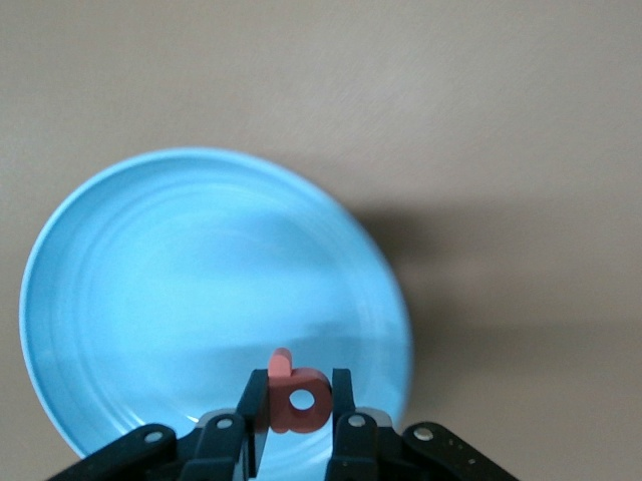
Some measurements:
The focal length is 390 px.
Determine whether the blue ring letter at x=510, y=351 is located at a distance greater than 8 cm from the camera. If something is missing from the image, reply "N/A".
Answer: N/A
How far away does pixel x=180, y=201 sit from the point where this was shot?
Answer: Roughly 19.2 cm from the viewpoint.
Locate the blue plate and estimate the distance from the camera (cm). If something is missing from the image, reply "N/A".
Answer: x=191, y=280, 20.0 cm
